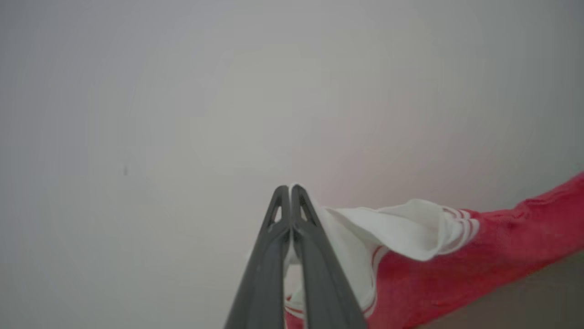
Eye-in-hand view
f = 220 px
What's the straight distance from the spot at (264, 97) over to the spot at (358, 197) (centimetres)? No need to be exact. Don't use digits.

twenty-two centimetres

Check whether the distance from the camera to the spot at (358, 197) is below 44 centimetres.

yes

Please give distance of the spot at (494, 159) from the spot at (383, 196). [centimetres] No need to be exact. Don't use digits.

twenty centimetres

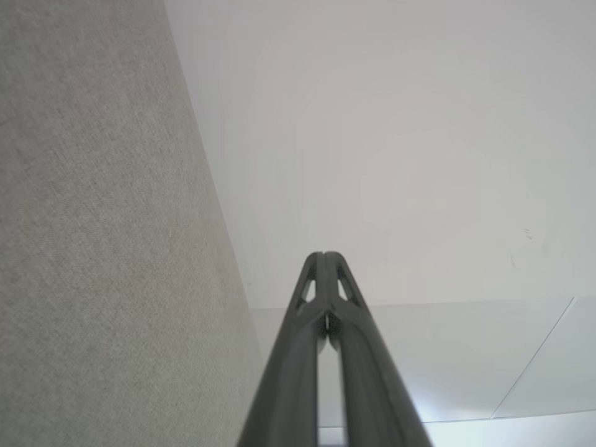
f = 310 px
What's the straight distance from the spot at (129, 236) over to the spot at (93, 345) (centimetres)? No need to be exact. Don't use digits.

seven centimetres

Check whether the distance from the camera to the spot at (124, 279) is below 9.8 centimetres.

no

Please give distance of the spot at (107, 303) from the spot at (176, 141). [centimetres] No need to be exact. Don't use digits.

seventeen centimetres

